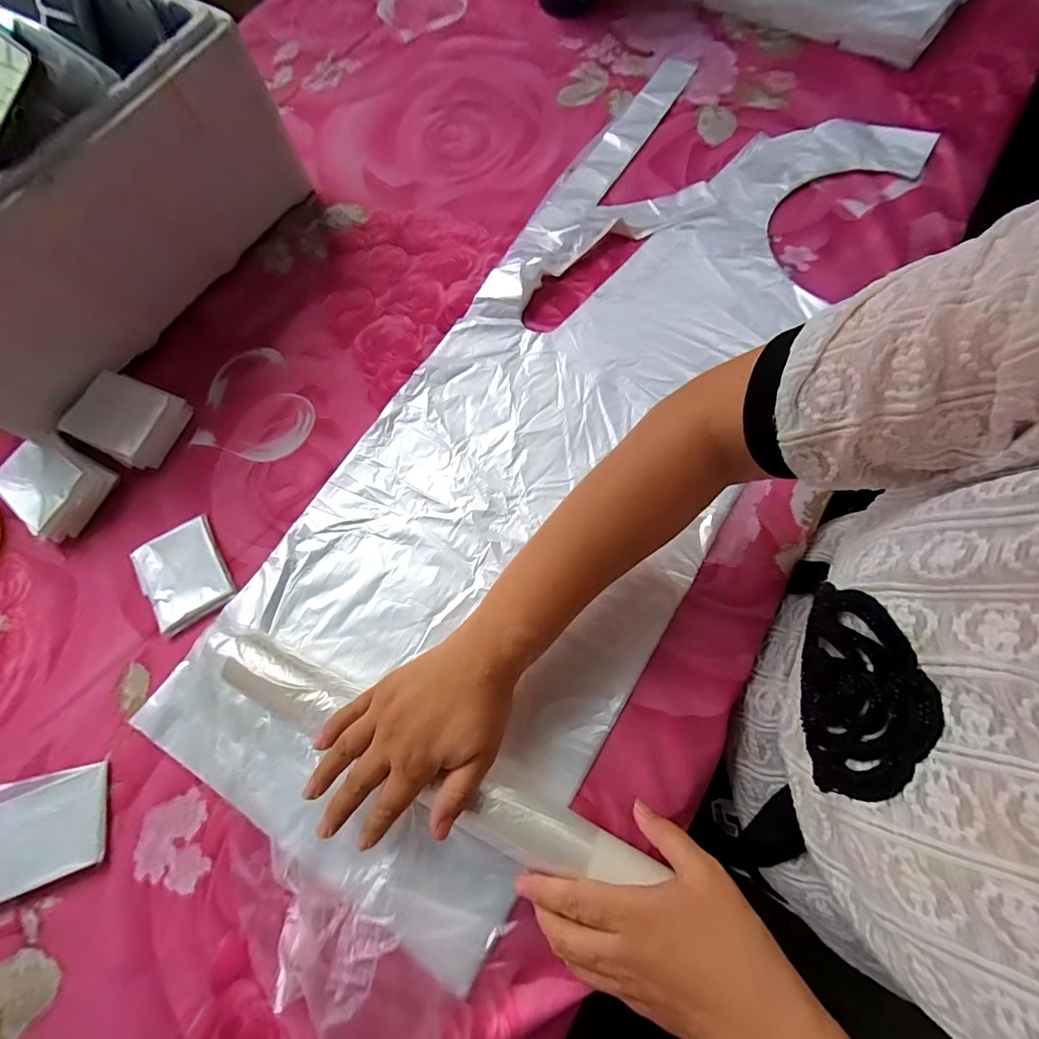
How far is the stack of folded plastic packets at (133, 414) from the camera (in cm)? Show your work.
Opposite edges: (82, 394), (175, 444)
Physical span ≈ 9.8 cm
Span in pixels = √((175 - 82)² + (444 - 394)²) = 106 px
Focal length ≈ 460 px
Distance from the camera = focal length · physical span / span in pixels = 460 · 9.8 / 106 = 42.5 cm
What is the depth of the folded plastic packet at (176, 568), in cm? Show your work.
Opposite edges: (161, 534), (200, 620)
Physical span ≈ 7.9 cm
Span in pixels = √((200 - 161)² + (620 - 534)²) = 94 px
Distance from the camera = focal length · physical span / span in pixels = 460 · 7.9 / 94 = 38.7 cm
